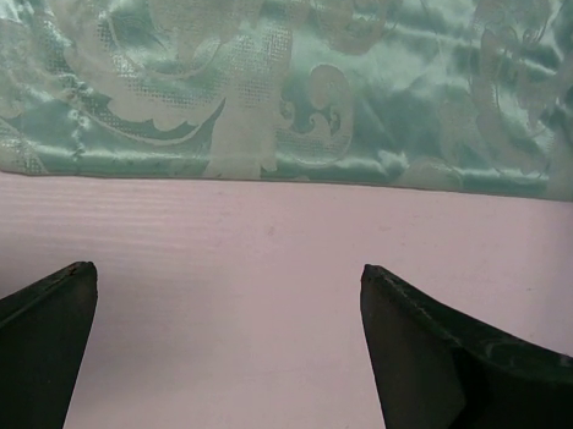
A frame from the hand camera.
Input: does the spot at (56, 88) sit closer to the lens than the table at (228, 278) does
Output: Yes
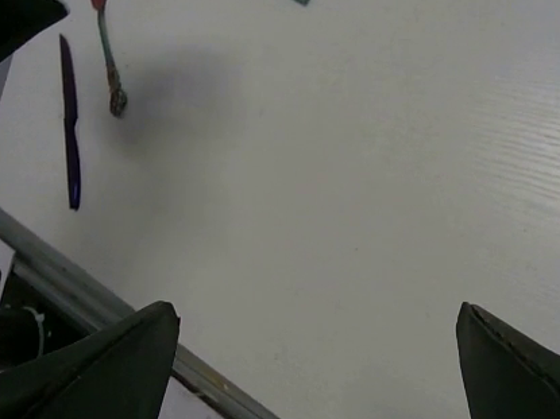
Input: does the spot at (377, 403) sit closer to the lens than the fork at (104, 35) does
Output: Yes
